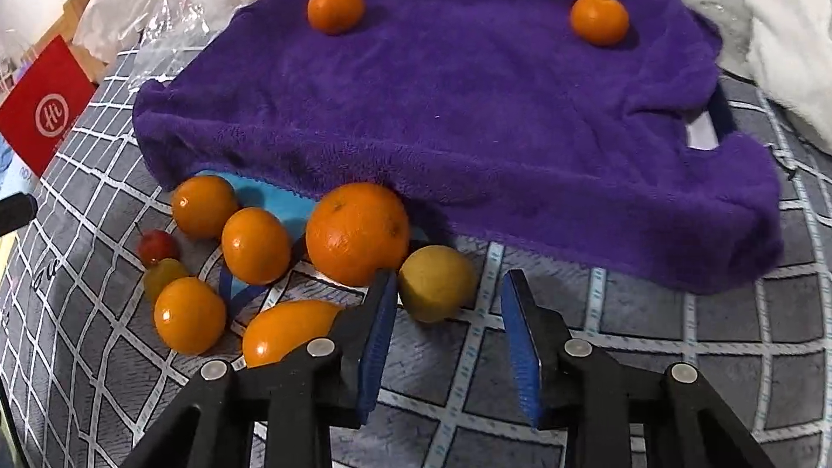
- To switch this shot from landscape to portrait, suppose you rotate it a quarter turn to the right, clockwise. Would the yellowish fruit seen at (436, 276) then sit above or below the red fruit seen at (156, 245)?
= below
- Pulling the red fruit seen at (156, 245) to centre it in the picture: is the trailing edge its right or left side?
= left
